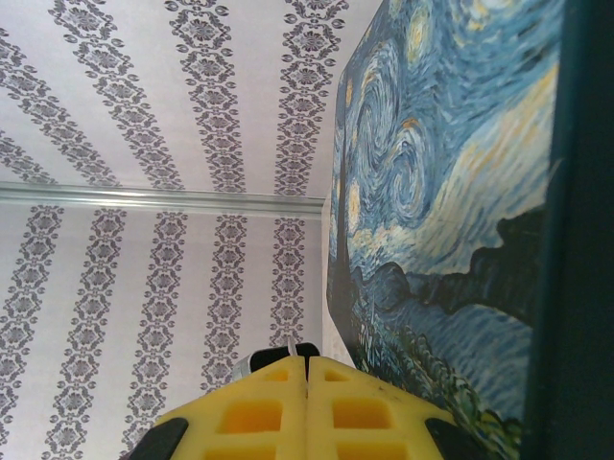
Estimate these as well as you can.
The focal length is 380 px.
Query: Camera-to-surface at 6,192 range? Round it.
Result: Approx. 0.82 metres.
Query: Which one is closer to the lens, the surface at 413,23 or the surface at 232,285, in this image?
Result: The surface at 413,23.
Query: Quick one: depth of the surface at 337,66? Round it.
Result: Approx. 0.50 metres.
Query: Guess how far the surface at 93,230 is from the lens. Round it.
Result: Approx. 0.83 metres.
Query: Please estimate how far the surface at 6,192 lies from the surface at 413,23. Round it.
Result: Approx. 1.00 metres.
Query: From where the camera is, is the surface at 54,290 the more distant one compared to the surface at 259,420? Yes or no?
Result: Yes.
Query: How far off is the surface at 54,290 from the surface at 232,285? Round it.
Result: Approx. 0.37 metres.
